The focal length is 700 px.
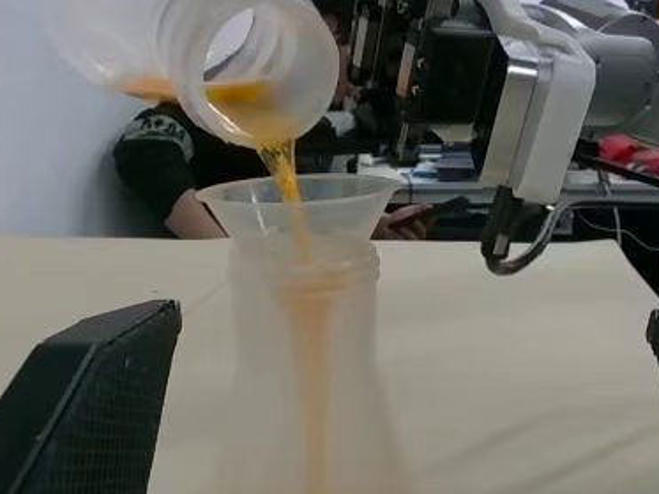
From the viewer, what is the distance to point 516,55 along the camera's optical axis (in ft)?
0.704

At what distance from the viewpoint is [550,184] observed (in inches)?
9.16

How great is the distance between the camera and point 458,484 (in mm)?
312

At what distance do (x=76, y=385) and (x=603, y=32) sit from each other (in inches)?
11.36

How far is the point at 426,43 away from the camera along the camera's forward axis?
223 millimetres

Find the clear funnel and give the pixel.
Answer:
[292,210]

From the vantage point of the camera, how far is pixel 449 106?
22.9cm

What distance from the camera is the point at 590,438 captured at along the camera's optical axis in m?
0.355

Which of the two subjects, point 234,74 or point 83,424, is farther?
point 234,74

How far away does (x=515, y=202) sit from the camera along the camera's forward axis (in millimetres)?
249

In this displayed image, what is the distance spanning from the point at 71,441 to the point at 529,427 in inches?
13.46

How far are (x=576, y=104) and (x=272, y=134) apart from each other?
3.89 inches

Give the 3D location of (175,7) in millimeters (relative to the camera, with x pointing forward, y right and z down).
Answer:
(217, -47, -74)

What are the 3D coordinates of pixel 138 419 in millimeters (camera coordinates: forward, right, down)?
(82, -23, 20)

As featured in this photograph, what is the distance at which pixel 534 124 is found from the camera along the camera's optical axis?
0.219 m

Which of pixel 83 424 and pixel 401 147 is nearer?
pixel 83 424

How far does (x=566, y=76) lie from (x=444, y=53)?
0.039 m
